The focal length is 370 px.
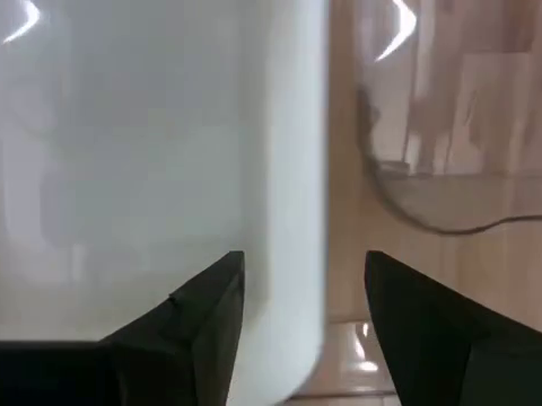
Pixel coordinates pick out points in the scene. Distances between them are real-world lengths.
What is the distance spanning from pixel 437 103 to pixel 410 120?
14 millimetres

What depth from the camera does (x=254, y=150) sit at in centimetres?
15.9

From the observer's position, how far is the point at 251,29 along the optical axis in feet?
0.498

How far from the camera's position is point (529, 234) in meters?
0.176

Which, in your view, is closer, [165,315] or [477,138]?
[165,315]

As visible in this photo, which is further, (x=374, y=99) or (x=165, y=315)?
(x=374, y=99)

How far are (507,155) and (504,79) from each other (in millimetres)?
34

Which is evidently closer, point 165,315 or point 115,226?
point 165,315

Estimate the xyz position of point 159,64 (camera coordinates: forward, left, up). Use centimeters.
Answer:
(15.2, 4.6, 5.7)

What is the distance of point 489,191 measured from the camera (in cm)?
16.9

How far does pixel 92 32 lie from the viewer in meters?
0.153

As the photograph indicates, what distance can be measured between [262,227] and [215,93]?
0.061 metres

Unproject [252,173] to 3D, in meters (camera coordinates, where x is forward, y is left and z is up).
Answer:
(0.160, 0.008, 0.013)

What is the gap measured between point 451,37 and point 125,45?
139mm

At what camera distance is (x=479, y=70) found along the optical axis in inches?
6.32

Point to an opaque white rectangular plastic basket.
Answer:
(140,169)

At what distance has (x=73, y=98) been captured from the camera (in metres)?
0.158

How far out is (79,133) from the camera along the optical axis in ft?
0.522
